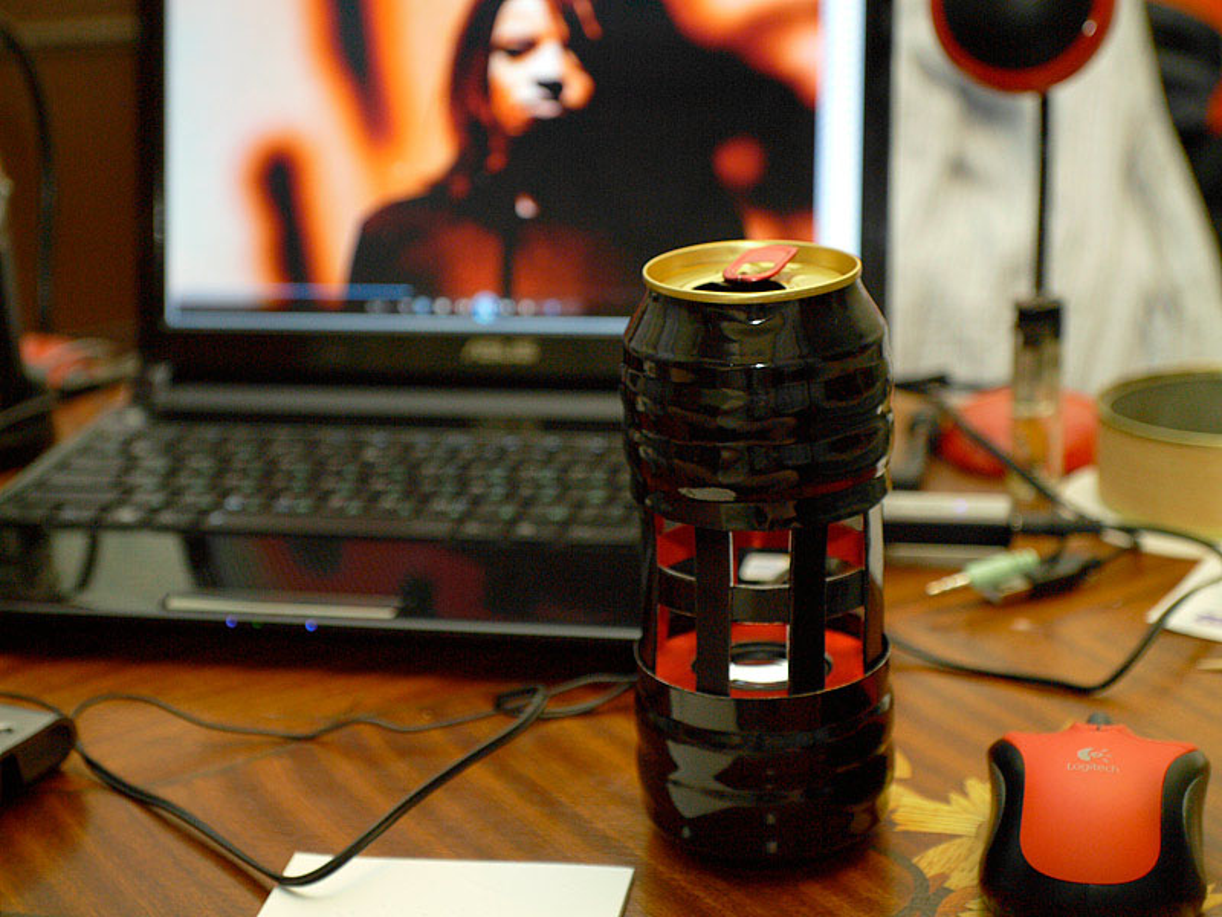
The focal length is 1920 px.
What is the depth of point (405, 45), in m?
0.73
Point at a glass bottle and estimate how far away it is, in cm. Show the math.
Location: (1036, 399)
Opposite edges: (1034, 508), (1039, 297)
Apparent size = sqrt((1039 - 1034)^2 + (508 - 297)^2) = 211 px
Real size: about 7.5 cm
Depth = focal length * real size / apparent size = 1920 * 7.5 / 211 = 68.2 cm
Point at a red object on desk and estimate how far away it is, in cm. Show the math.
Location: (1002, 434)
Opposite edges: (938, 439), (1097, 425)
Apparent size = sqrt((1097 - 938)^2 + (439 - 425)^2) = 160 px
Real size: about 6.1 cm
Depth = focal length * real size / apparent size = 1920 * 6.1 / 160 = 73.2 cm
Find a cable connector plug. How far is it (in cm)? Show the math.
Location: (1045, 580)
Opposite edges: (986, 598), (1102, 561)
Apparent size = sqrt((1102 - 986)^2 + (598 - 561)^2) = 122 px
Real size: about 4.0 cm
Depth = focal length * real size / apparent size = 1920 * 4.0 / 122 = 63.0 cm
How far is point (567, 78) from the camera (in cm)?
72.0
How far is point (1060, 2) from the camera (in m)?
0.63
